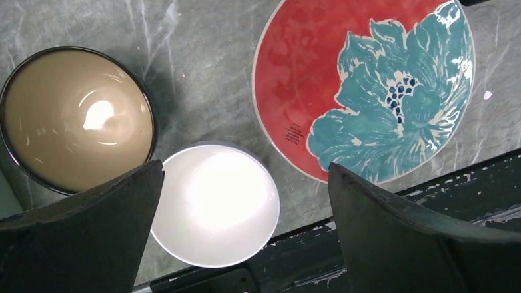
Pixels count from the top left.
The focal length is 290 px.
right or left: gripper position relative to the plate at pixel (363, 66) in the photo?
Left.
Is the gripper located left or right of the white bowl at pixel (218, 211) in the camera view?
Right.
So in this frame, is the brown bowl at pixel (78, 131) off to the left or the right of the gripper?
Left.
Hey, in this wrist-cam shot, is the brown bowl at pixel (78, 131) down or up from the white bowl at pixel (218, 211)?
Up.
